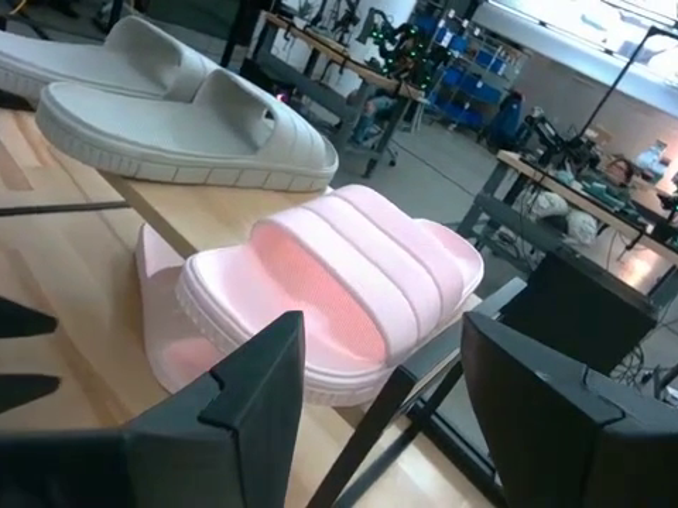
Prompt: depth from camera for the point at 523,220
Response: The camera is 282.8cm from the point at 523,220.

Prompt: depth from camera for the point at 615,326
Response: The camera is 220.9cm from the point at 615,326.

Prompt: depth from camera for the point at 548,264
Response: The camera is 239.2cm from the point at 548,264.

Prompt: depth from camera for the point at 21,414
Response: The camera is 29.4cm from the point at 21,414.

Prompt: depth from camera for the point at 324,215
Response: The camera is 23.3cm from the point at 324,215.

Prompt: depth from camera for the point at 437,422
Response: The camera is 42.1cm from the point at 437,422.

